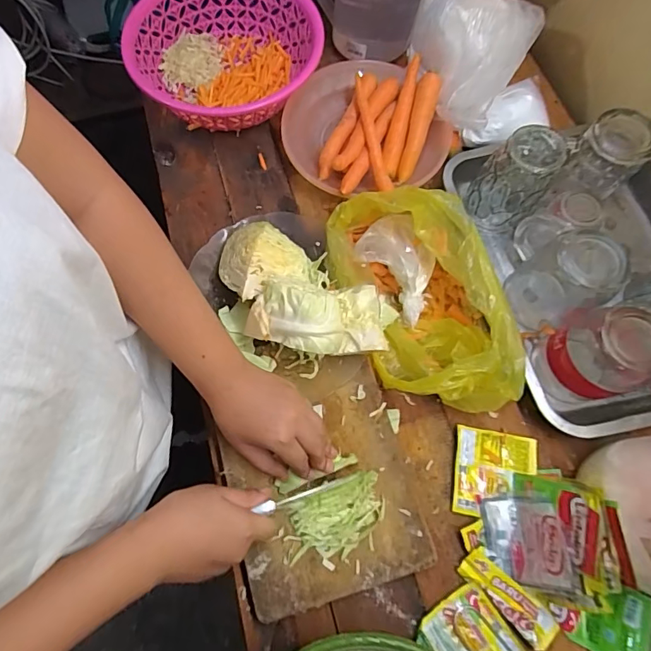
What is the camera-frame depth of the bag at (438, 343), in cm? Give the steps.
Edges: (376, 192), (476, 413)
True size across the line of sight ≈ 26.2 cm
Apparent size = √((476 − 376)² + (413 − 192)²) = 243 px
Focal length ≈ 470 px
Depth = focal length × true size / apparent size = 470 × 26.2 / 243 = 50.7 cm
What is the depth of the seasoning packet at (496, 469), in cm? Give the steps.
Edges: (476, 427), (476, 518)
True size across the line of sight ≈ 9.3 cm
Apparent size = 518 − 427 = 91 px
Depth = focal length × true size / apparent size = 470 × 9.3 / 91 = 48.0 cm
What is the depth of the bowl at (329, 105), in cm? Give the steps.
Edges: (279, 128), (452, 128)
True size across the line of sight ≈ 22.8 cm
Apparent size = 452 − 279 = 173 px
Depth = focal length × true size / apparent size = 470 × 22.8 / 173 = 61.9 cm
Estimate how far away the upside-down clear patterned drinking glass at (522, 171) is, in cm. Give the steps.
Edges: (556, 131), (477, 226)
True size across the line of sight ≈ 14.2 cm
Apparent size = √((556 − 477)² + (226 − 131)²) = 124 px
Depth = focal length × true size / apparent size = 470 × 14.2 / 124 = 53.8 cm
